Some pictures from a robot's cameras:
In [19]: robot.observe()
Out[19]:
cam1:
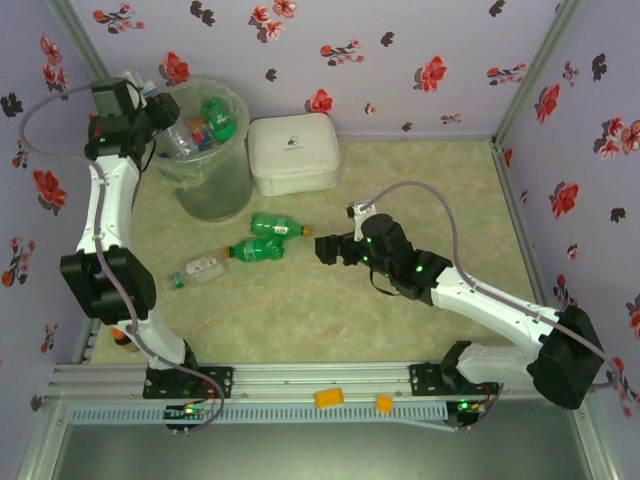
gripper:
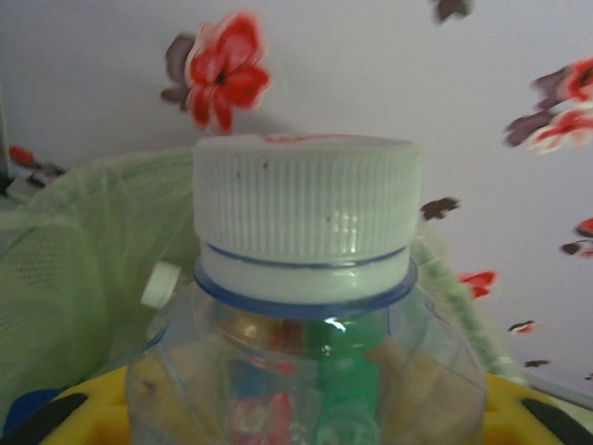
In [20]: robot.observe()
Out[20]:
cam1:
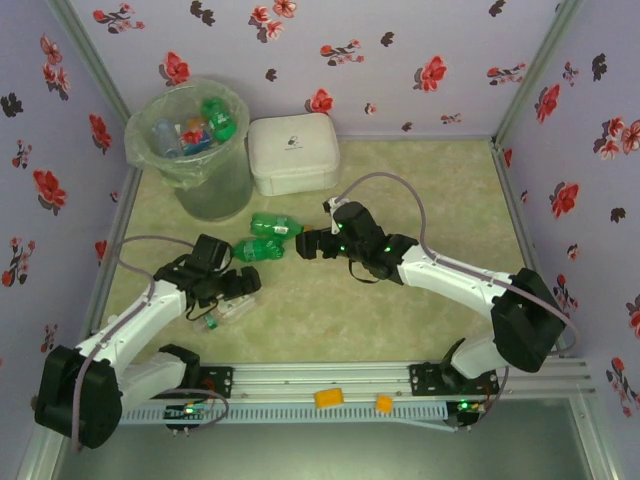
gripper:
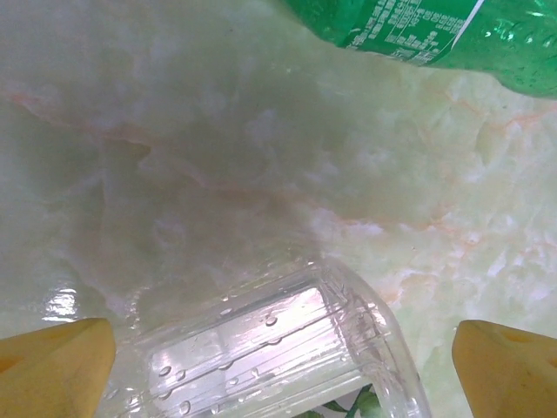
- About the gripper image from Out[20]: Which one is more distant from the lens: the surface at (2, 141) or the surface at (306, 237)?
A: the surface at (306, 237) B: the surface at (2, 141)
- A
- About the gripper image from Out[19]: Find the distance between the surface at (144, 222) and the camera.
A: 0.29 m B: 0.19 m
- B
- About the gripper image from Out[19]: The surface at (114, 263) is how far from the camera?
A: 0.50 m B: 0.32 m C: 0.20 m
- C
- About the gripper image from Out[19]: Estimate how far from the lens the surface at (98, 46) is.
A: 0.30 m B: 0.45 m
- A
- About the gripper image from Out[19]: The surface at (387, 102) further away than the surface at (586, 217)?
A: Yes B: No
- B
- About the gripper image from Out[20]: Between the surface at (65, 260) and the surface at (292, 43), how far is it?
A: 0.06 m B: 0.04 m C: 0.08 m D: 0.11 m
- D
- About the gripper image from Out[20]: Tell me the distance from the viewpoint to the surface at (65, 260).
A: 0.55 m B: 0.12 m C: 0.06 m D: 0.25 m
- B
